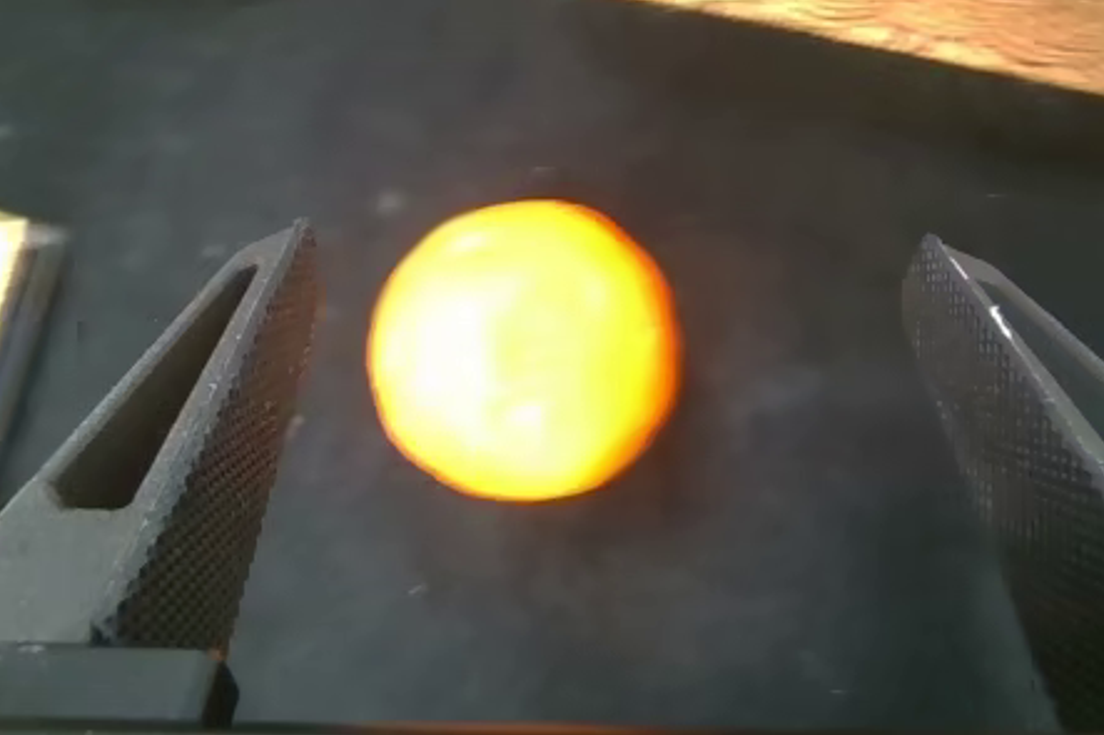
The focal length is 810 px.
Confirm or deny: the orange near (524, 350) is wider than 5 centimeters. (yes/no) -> yes
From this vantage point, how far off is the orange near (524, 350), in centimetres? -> approximately 16.7 centimeters
